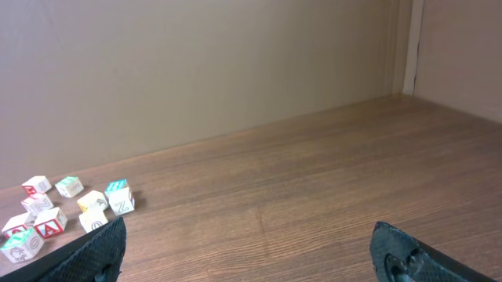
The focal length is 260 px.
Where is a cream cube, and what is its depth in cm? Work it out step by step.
Position in the image: (68, 186)
Edges: (64, 179), (75, 194)
Span in the image = √((75 − 64)² + (194 − 179)²) = 19 px
True span ≈ 3.6 cm
Depth = focal length × true span ÷ span in the image = 260 × 3.6 ÷ 19 = 49.3 cm
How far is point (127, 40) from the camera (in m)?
0.52
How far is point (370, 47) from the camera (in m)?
0.65
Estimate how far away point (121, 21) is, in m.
0.50
